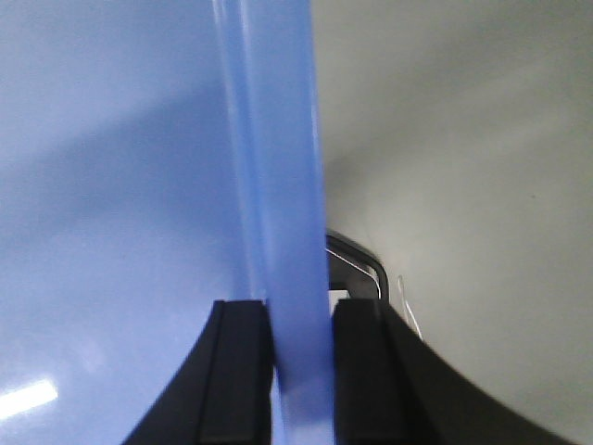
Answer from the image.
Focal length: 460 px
> What's the z-distance of the spot at pixel (x=296, y=263) from the camera in mm?
In camera coordinates, the spot at pixel (x=296, y=263) has a depth of 103 millimetres.
> What's the z-distance of the spot at pixel (x=253, y=158) from the camera in mm?
In camera coordinates, the spot at pixel (x=253, y=158) has a depth of 103 millimetres.
> What's the z-distance of the spot at pixel (x=56, y=211) from the camera in mm?
In camera coordinates, the spot at pixel (x=56, y=211) has a depth of 147 millimetres.
> What's the z-distance of the spot at pixel (x=349, y=309) from the camera in mm?
In camera coordinates, the spot at pixel (x=349, y=309) has a depth of 106 millimetres.
> What's the z-distance of the spot at pixel (x=388, y=355) from the camera in mm?
In camera coordinates, the spot at pixel (x=388, y=355) has a depth of 91 millimetres.
> What's the z-distance of the spot at pixel (x=438, y=260) from the camera in mm?
In camera coordinates, the spot at pixel (x=438, y=260) has a depth of 1050 millimetres.
> What's the distance between the spot at pixel (x=56, y=211) and the spot at pixel (x=296, y=263) in mm?
Measured in 3D, the distance from the spot at pixel (x=56, y=211) to the spot at pixel (x=296, y=263) is 89 millimetres.
> Tell me the distance between the camera and the spot at pixel (x=129, y=161). Answer in mm.
From the viewpoint of this photo, the spot at pixel (x=129, y=161) is 145 millimetres away.
